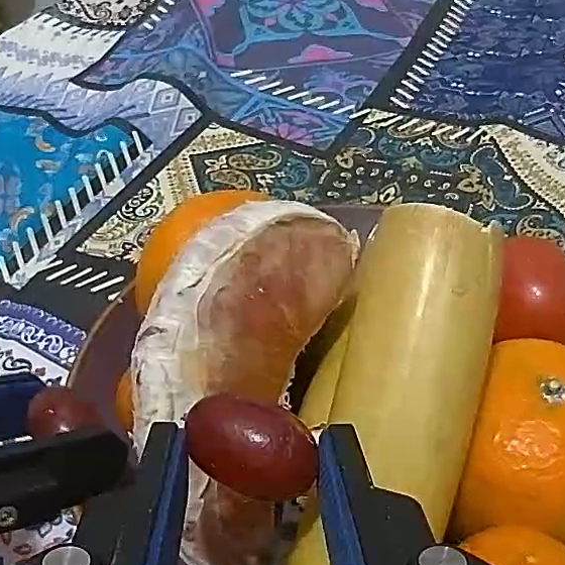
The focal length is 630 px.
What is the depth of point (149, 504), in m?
0.087
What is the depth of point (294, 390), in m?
0.180
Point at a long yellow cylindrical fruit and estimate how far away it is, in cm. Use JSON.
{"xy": [418, 338], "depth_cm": 13.1}
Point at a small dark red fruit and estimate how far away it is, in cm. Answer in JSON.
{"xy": [250, 447], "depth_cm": 11.1}
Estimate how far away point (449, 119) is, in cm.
33.1
